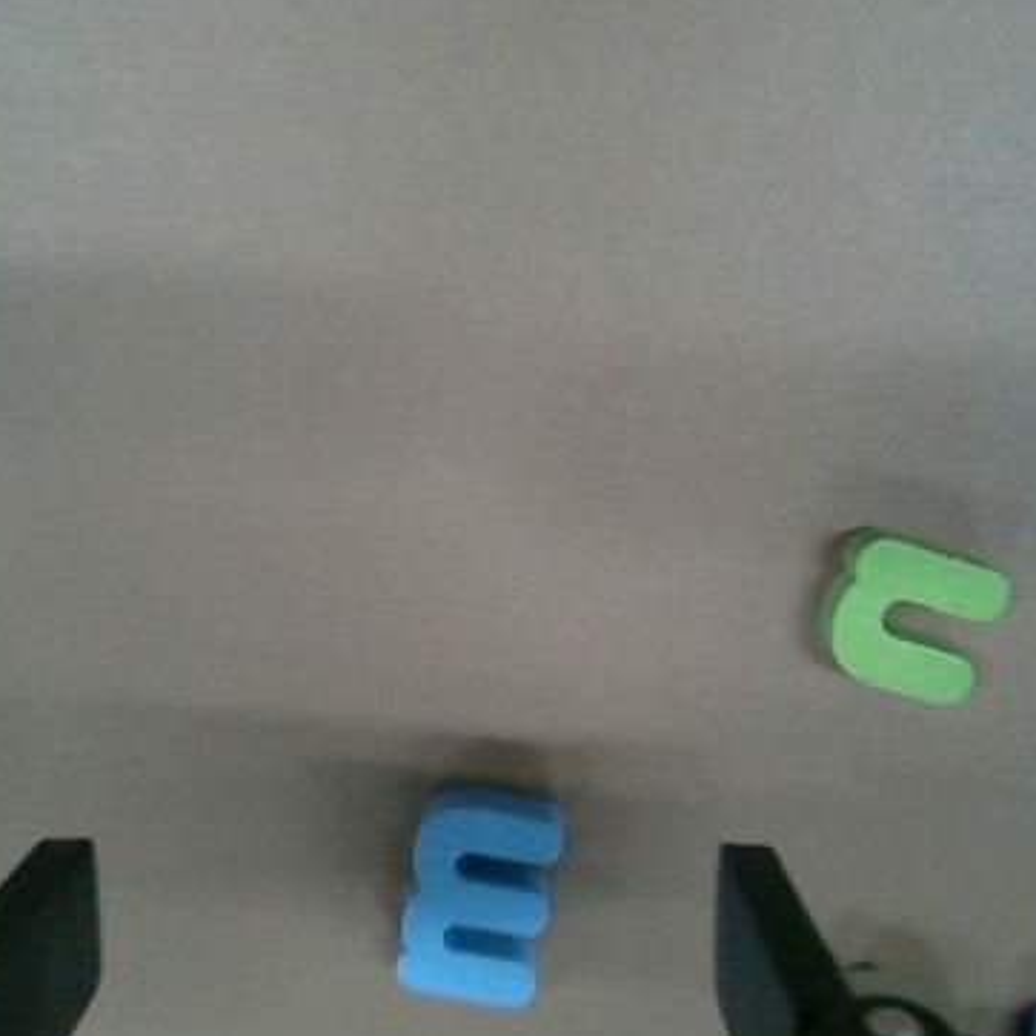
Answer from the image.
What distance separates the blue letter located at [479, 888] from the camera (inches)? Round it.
Depth: 7 in.
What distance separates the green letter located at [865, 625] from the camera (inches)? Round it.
Depth: 7 in.
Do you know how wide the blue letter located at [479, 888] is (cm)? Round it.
My estimate is 2 cm.
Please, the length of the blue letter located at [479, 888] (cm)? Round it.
I'd say 4 cm.
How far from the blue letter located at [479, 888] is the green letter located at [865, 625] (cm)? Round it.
Roughly 8 cm in a straight line.
